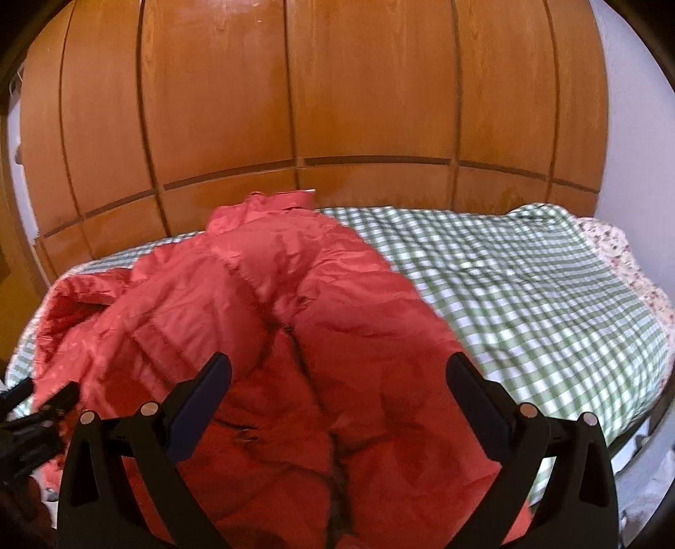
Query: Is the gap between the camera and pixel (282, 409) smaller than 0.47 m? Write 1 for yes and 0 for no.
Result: 1
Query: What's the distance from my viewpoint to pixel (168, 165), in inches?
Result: 19.0
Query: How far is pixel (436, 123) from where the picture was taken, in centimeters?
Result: 48.4
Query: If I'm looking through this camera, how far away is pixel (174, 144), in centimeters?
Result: 45.6
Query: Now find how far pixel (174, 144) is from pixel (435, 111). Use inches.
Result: 24.0
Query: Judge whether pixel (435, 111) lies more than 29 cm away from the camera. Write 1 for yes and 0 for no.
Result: 1
